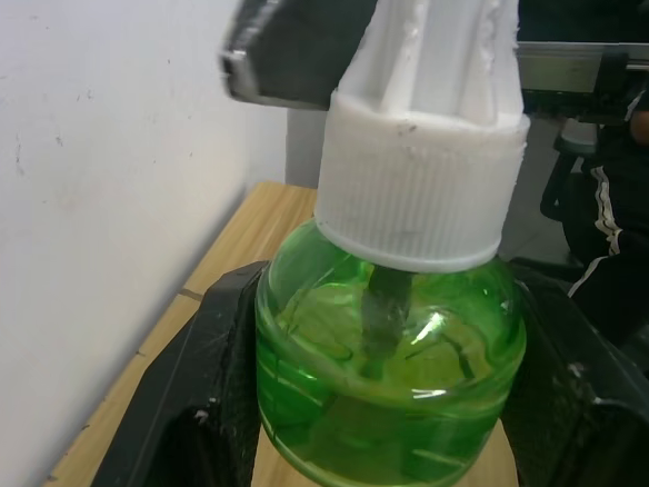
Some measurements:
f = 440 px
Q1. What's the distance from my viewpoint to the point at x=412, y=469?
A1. 7 cm

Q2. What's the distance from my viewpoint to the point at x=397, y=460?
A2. 7 cm

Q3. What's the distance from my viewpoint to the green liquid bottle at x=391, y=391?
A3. 6 cm

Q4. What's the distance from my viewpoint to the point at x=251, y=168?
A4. 60 cm

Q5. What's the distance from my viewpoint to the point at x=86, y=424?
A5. 32 cm

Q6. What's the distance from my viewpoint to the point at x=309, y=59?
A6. 6 cm

